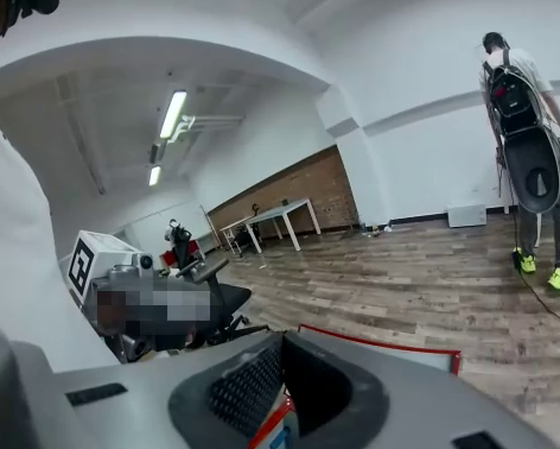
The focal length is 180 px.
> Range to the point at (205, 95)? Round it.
About 9 feet.
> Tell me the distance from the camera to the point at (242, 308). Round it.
About 6 feet.
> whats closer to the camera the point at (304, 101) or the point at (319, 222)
The point at (304, 101).
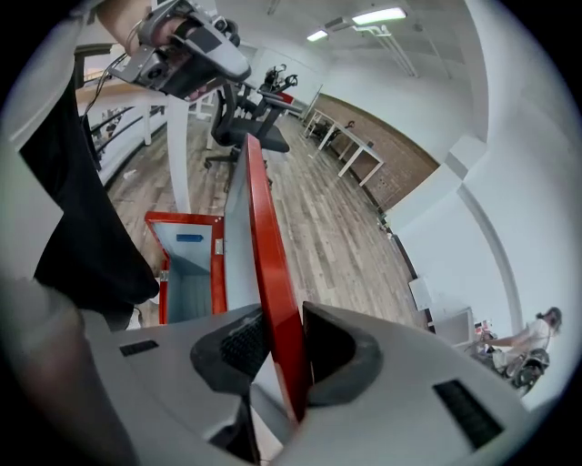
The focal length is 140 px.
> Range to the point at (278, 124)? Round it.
About 10 feet.
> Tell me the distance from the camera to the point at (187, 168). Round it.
About 3 feet.
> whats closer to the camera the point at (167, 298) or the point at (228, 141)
The point at (167, 298).
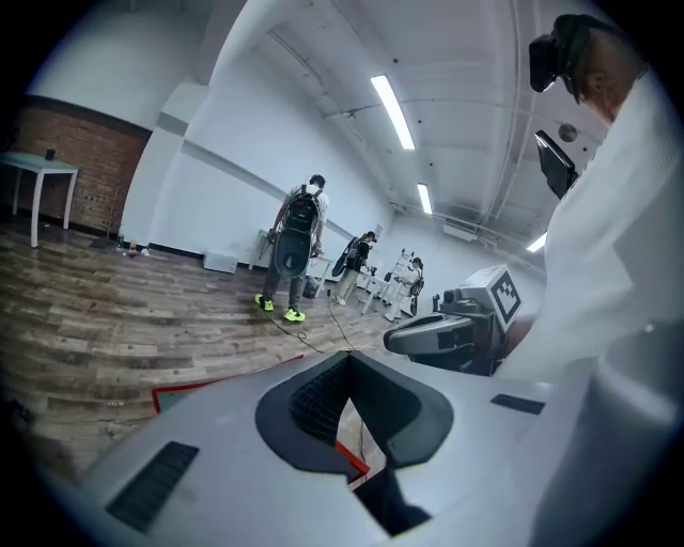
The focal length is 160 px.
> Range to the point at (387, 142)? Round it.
About 9 feet.
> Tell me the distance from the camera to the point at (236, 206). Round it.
About 7 feet.
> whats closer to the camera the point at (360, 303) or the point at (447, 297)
The point at (447, 297).
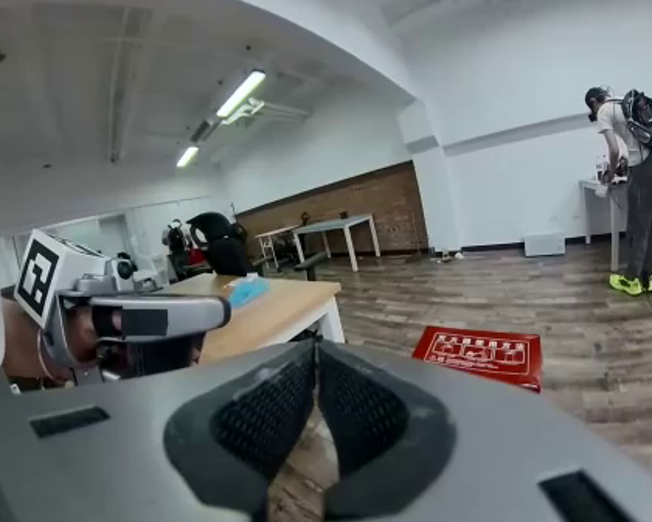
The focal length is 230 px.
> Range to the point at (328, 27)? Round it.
About 4 feet.
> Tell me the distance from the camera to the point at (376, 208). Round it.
About 12 feet.
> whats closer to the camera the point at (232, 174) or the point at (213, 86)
The point at (213, 86).
